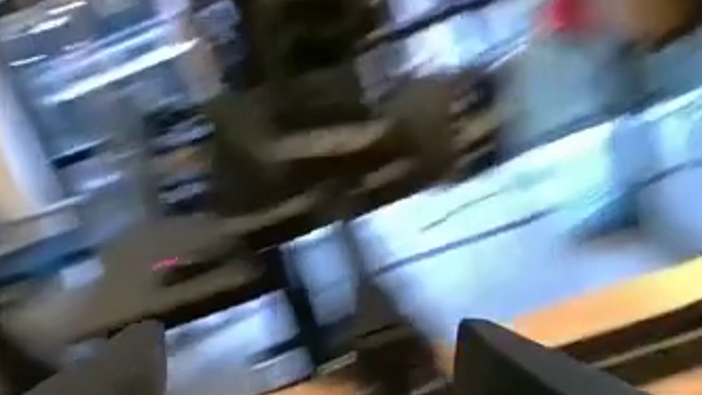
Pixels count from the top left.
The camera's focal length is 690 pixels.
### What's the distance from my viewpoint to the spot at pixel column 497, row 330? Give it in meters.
~0.102 m

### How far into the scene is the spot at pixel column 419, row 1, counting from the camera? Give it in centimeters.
~348.7 cm

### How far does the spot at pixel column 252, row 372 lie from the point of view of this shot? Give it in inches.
~101.9 in

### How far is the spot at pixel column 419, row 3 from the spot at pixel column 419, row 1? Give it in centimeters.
~1.0 cm

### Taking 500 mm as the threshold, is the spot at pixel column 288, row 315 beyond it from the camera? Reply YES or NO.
YES

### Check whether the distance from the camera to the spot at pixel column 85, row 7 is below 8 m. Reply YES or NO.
YES

